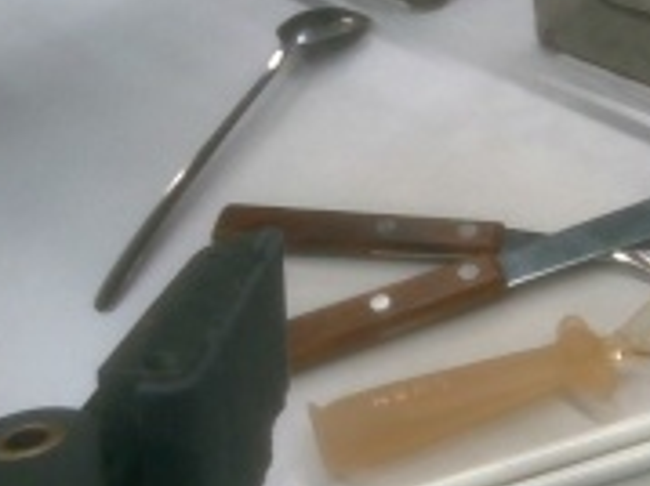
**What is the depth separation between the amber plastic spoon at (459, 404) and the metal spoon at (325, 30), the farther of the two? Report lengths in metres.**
0.148

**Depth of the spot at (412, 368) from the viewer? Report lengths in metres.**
0.226

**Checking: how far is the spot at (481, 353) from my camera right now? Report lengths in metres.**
0.223

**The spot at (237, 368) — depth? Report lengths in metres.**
0.082

